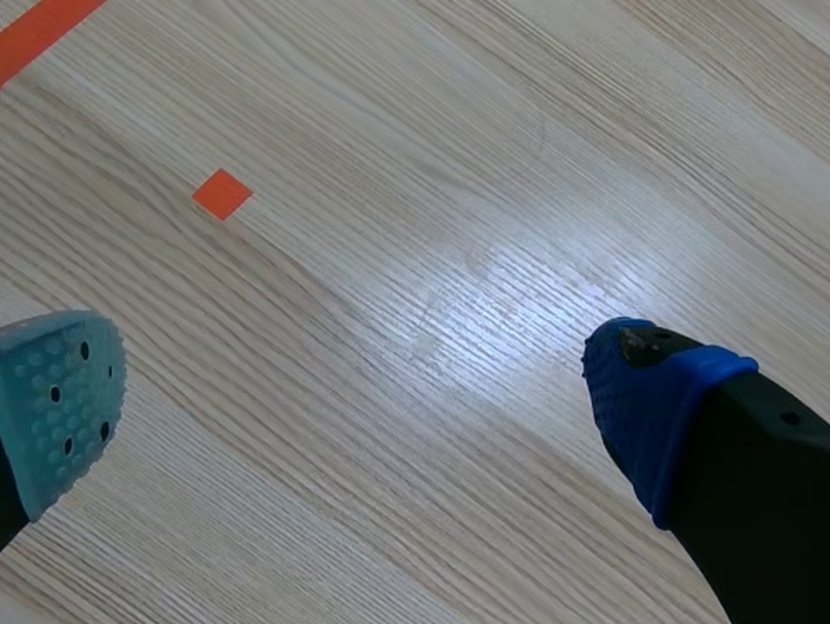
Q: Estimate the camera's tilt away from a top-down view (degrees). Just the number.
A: 22
